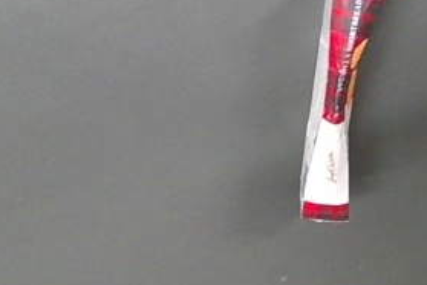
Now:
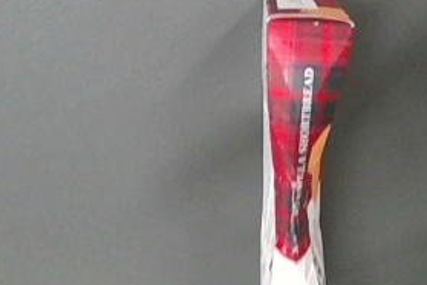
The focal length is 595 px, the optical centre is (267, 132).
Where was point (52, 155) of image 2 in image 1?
[170, 58]
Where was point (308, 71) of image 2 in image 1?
[358, 0]
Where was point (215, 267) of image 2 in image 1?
[269, 157]
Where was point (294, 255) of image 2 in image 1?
[335, 119]
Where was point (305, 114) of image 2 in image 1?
[353, 26]
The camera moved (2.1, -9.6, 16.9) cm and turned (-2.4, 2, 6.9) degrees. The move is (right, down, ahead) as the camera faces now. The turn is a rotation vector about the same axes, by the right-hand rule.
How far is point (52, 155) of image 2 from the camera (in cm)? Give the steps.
Same point in image 1: (170, 58)
Lens distortion: small
With the camera's turn undone = (170, 58) rotated by (2.4, -2, -6.9) degrees = (138, 46)
Parallax in y = 46 - 155 = -109 px
Pixels from centre = 46 - 132 = -86 px
Depth = (focal length * move down - pixels from centre * move ahead) / parallax = (595 * (-9.6) - (-86) * 16.9) / (-109) = (-5712 - (-1453.4)) / (-109) = -4258.6 / (-109) = 39.1 cm
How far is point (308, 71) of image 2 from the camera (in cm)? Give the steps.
Same point in image 1: (358, 0)
Lens distortion: small
With the camera's turn undone = (358, 0) rotated by (2.4, -2, -6.9) degrees = (320, -35)
Parallax in y = -35 - 71 = -106 px
Pixels from centre = -35 - 132 = -167 px
Depth = (focal length * move down - pixels from centre * move ahead) / parallax = (595 * (-9.6) - (-167) * 16.9) / (-106) = (-5712 - (-2822.3)) / (-106) = -2889.7 / (-106) = 27.3 cm
